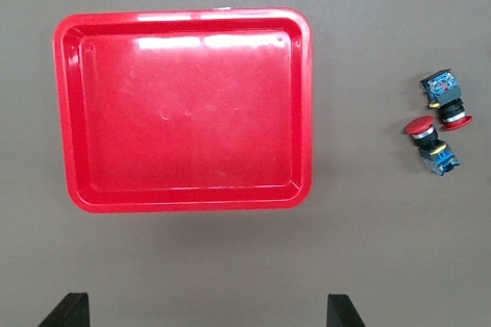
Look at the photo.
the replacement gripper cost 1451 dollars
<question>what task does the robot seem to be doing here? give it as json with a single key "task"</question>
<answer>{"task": "putting the small red-topped parts in the tray"}</answer>
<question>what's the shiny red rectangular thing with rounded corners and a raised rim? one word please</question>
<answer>tray</answer>
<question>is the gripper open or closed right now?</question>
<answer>it's open</answer>
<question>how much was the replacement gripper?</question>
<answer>1451 dollars</answer>
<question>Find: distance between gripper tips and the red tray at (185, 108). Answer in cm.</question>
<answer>41</answer>
